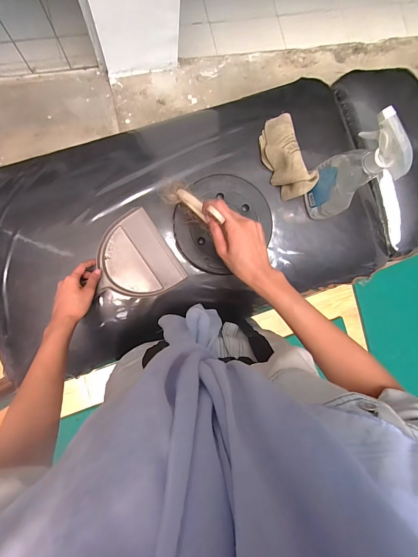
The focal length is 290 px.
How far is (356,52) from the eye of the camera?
1298 mm

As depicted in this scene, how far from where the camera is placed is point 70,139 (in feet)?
3.807

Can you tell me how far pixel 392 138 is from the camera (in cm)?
38.2

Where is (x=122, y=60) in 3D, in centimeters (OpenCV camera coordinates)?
(-33.1, -83.3, 111.3)

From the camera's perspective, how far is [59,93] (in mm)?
1162

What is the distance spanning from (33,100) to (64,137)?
18.5 centimetres

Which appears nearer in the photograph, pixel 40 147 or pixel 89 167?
pixel 89 167

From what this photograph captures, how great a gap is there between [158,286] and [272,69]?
3.969 feet

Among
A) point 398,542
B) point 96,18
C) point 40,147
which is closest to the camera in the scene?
point 398,542

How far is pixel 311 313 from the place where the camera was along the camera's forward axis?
0.369 metres

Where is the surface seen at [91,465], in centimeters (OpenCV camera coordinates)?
(-5.8, 9.3, 14.4)

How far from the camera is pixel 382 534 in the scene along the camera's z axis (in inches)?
4.57

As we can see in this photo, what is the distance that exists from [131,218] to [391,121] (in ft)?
1.406

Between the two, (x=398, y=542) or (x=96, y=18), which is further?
(x=96, y=18)

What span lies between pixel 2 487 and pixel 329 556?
23.8 cm

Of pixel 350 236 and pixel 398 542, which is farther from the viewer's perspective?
pixel 350 236

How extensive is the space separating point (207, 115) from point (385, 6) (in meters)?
1.771

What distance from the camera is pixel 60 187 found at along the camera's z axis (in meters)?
0.563

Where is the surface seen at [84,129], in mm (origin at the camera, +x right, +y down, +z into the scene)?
(-500, -601, 1170)

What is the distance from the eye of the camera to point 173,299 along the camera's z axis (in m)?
0.596

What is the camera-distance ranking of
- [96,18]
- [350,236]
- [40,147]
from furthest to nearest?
[40,147] → [96,18] → [350,236]

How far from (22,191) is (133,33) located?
34.49 inches

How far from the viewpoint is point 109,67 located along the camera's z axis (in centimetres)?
111.7
